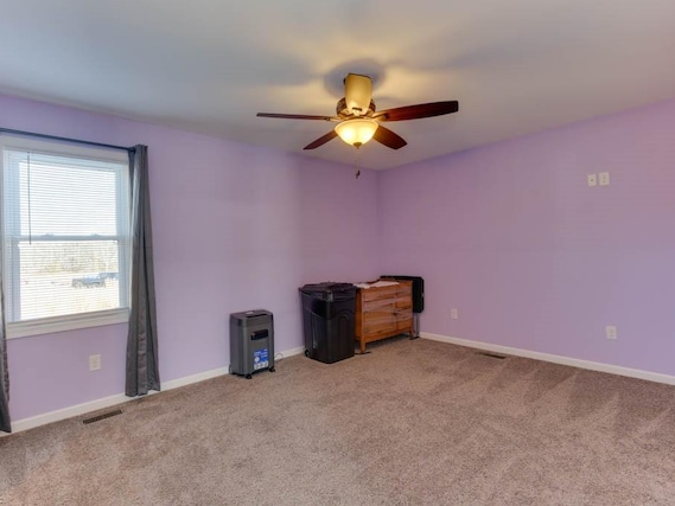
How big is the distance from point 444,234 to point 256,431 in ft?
10.4

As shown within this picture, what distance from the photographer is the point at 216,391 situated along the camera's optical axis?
312cm

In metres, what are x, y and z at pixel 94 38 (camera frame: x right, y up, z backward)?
(-1.30, 1.15, -1.94)

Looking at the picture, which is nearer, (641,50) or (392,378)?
(641,50)

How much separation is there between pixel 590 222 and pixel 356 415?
2.77 m

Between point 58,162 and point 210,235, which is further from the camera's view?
point 210,235

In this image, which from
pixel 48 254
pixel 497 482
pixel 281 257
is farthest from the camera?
pixel 281 257

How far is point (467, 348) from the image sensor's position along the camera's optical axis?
419 centimetres

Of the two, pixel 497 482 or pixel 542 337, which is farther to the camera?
pixel 542 337

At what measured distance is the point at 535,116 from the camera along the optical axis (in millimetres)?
3204

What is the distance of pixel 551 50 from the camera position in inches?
83.4

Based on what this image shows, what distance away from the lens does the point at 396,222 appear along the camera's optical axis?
16.6 ft

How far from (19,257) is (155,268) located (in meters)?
0.90

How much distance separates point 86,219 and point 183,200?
0.77 meters

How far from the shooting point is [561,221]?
354cm

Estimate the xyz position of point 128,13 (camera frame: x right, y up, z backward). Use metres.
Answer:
(-1.01, 1.16, -1.75)

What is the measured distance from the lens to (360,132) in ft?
7.69

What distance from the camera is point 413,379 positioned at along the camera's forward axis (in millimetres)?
3266

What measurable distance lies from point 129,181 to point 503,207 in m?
3.70

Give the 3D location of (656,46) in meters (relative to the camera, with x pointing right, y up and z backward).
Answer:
(1.87, 1.21, -2.11)

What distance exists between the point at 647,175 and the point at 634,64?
3.87ft

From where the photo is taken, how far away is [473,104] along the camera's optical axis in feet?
9.50

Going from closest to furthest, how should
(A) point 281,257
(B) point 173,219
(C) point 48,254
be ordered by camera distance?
(C) point 48,254 → (B) point 173,219 → (A) point 281,257
